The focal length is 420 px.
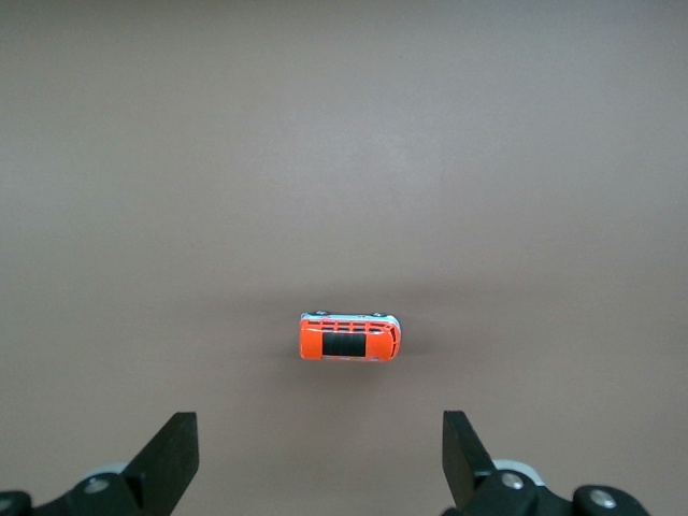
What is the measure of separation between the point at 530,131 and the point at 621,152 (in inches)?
4.47

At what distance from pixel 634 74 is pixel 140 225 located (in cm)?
63.3

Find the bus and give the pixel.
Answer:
[348, 339]

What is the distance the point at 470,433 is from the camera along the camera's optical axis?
0.423ft

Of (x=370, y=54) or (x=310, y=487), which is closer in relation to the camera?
(x=370, y=54)

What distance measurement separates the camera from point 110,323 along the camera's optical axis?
1.799 feet

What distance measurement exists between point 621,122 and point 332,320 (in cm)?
42.1

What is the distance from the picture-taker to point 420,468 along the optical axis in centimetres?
55.4

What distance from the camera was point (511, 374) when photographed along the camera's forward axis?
1.757ft

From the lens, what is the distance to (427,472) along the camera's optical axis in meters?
0.56

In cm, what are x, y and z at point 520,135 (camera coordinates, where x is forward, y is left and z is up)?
(50.3, -21.0, 15.4)

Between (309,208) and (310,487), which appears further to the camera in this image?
(310,487)

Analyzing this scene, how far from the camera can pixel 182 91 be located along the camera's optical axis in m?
0.51

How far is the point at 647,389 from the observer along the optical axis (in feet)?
1.74

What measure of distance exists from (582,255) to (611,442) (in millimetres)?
251

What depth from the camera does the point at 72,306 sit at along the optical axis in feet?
1.80

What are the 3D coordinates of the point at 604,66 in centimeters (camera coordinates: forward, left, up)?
(49.0, -30.5, 23.3)

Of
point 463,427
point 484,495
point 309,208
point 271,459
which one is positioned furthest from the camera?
point 271,459
